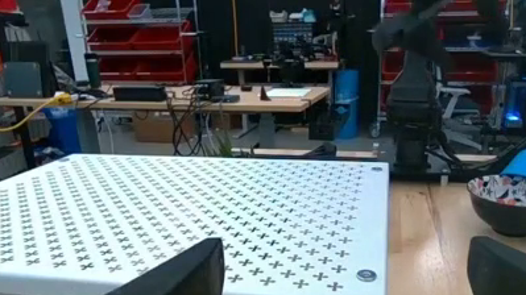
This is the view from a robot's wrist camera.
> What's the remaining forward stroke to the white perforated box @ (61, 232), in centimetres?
13.5 centimetres
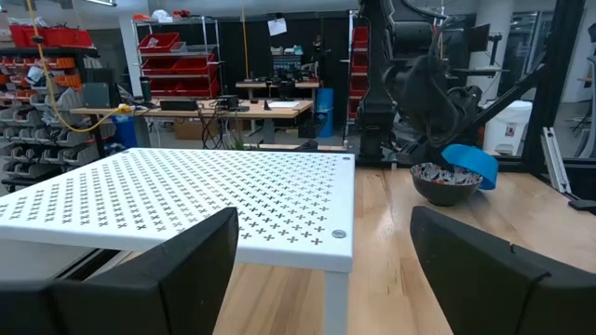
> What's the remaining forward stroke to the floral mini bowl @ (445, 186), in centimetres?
36.0 centimetres
